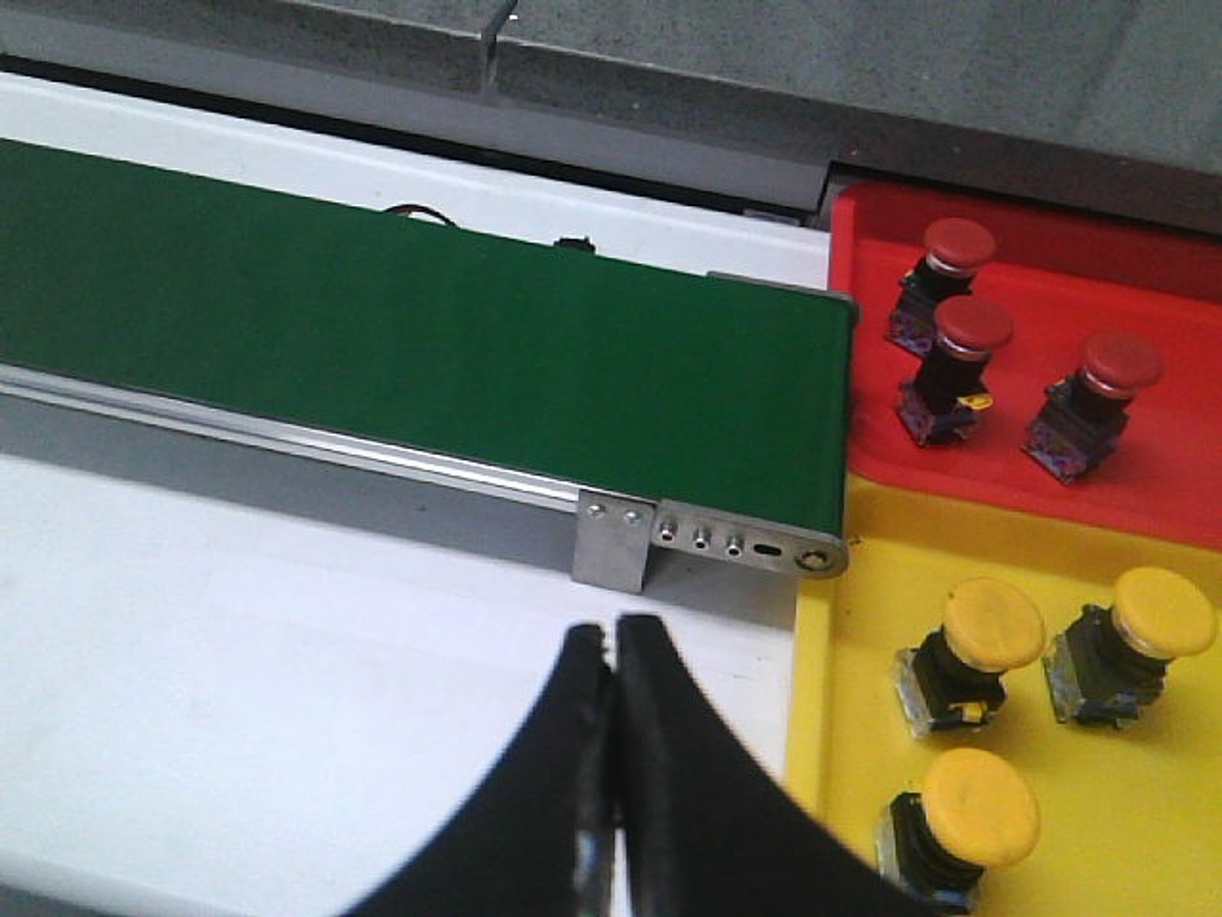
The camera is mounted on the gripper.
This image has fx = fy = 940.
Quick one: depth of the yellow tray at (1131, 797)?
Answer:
39.2 centimetres
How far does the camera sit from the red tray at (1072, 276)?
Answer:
61.1 centimetres
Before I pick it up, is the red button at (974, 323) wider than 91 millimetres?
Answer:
no
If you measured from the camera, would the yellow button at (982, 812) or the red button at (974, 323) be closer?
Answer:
the yellow button
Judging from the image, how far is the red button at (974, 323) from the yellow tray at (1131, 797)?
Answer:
21.9 centimetres
